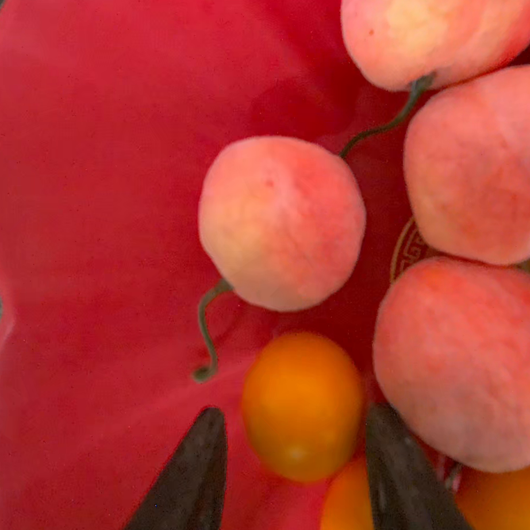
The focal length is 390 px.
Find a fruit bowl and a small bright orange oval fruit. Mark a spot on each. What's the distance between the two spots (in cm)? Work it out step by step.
Fruit bowl: pixel (165, 42), depth ≈ 9.5 cm
Small bright orange oval fruit: pixel (303, 383), depth ≈ 9.2 cm
Difference across the image ≈ 8.3 cm
Depth difference = 9.5 - 9.2 = 0.3 cm
Total distance = sqrt(difference across the image^2 + depth difference^2) = sqrt(8.3^2 + 0.3^2) = 8.3 cm
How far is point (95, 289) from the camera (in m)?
0.096
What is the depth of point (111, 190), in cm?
9.8
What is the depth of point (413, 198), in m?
0.082
